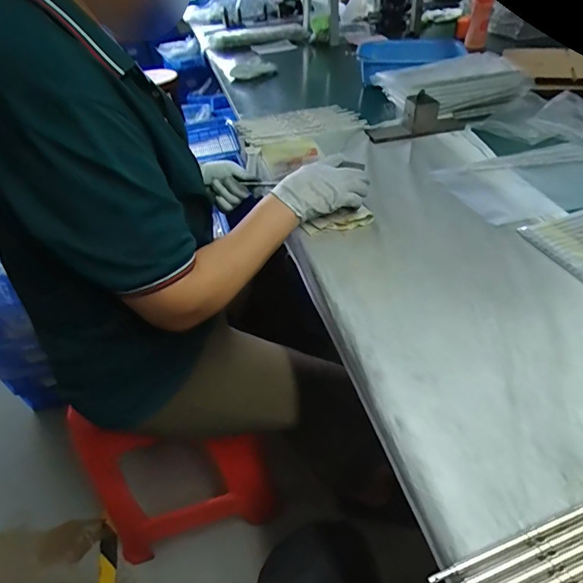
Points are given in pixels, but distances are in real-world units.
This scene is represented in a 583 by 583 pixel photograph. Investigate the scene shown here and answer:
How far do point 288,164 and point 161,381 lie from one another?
18.69 inches

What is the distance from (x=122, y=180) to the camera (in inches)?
17.28

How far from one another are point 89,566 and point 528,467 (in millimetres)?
1129

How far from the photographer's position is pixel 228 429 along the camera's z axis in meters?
0.730

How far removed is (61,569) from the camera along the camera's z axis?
3.495ft

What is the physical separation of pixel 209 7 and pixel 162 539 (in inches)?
77.19

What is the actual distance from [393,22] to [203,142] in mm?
899

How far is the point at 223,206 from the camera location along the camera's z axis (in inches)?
30.92

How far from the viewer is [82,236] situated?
480mm

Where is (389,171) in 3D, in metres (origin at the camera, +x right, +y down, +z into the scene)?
(0.182, -0.221, 0.790)

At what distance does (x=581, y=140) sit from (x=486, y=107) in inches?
8.50

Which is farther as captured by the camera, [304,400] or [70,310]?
[304,400]

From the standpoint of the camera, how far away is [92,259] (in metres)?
0.499

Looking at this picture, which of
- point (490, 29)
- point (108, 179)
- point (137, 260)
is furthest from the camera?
point (490, 29)

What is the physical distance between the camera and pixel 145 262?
19.17 inches

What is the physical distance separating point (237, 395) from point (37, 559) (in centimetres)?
84.1

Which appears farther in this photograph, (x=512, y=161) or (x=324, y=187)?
(x=512, y=161)

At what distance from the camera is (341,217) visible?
67.5 centimetres

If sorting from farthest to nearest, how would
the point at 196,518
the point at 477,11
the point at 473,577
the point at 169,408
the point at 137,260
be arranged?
the point at 477,11 → the point at 196,518 → the point at 169,408 → the point at 137,260 → the point at 473,577

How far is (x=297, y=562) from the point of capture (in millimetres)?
549

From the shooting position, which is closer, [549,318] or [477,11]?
[549,318]

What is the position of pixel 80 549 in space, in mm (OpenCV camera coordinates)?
(-537, 658, 1086)

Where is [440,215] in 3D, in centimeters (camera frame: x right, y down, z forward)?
(23.5, -11.9, 67.1)
